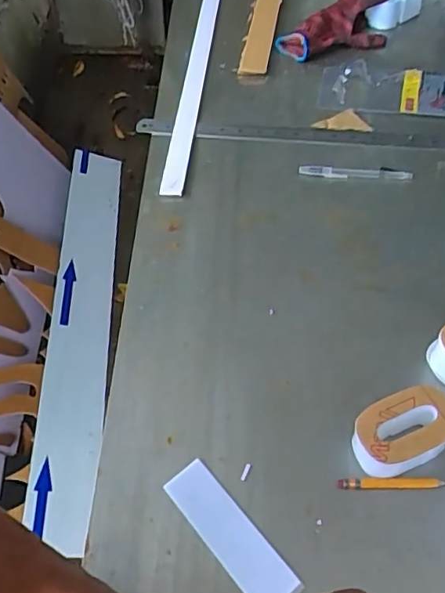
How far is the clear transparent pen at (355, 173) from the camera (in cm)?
67.0
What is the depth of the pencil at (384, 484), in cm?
45.7
